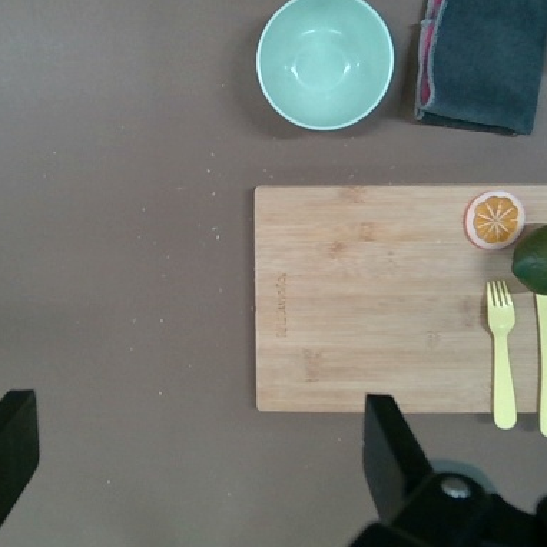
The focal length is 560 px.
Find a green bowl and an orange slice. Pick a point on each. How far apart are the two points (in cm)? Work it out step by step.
Green bowl: at (327, 52), depth ≈ 52.2 cm
Orange slice: at (494, 218), depth ≈ 53.6 cm
Offset across the image ≈ 22.8 cm
Depth offset = 53.6 - 52.2 = 1.4 cm
Total distance = sqrt(offset across the image^2 + depth offset^2) = sqrt(22.8^2 + 1.4^2) = 22.8 cm
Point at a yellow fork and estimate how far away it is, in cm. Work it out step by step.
Pixel: (501, 317)
Opposite edges: (500, 281), (502, 428)
Size in pixels = sqrt((502 - 500)^2 + (428 - 281)^2) = 147 px
Real size ≈ 15.5 cm
Depth = focal length * real size / size in pixels = 560 * 15.5 / 147 = 59.0 cm
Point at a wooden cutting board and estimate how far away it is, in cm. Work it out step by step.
Pixel: (371, 275)
Opposite edges: (424, 186), (424, 411)
Size in pixels = 411 - 186 = 225 px
Real size ≈ 23.6 cm
Depth = focal length * real size / size in pixels = 560 * 23.6 / 225 = 58.7 cm
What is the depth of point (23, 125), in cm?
56.3
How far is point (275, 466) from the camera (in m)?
0.609
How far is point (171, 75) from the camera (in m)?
0.548
